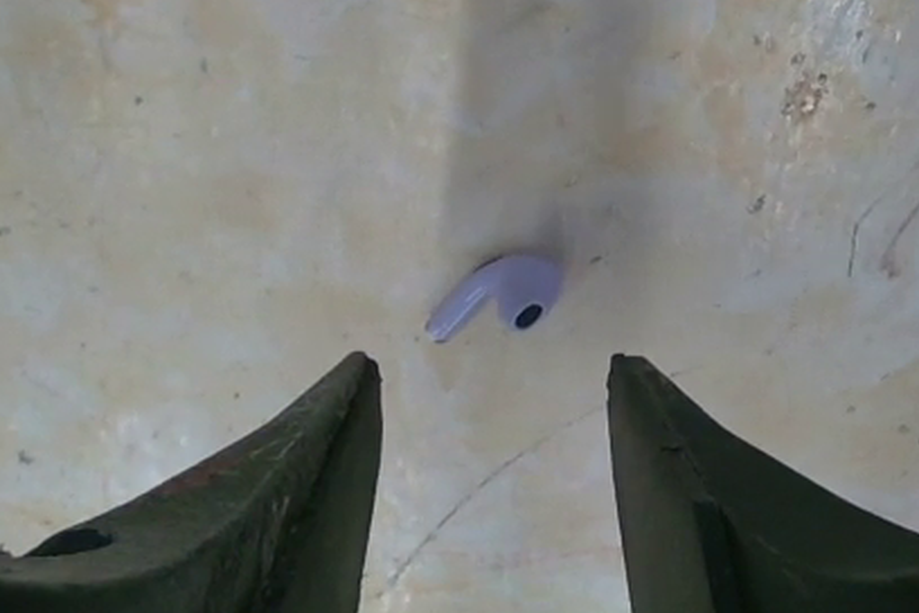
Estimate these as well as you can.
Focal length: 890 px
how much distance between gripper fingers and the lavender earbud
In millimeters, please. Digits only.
33

